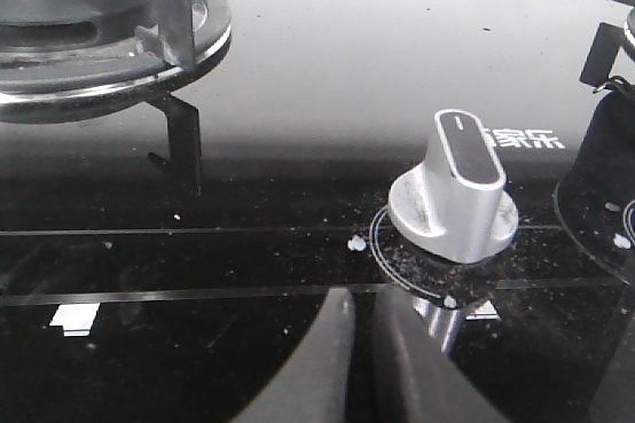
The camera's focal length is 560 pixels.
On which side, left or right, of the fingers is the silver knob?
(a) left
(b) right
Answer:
b
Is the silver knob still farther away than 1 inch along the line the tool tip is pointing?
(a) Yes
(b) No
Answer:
a
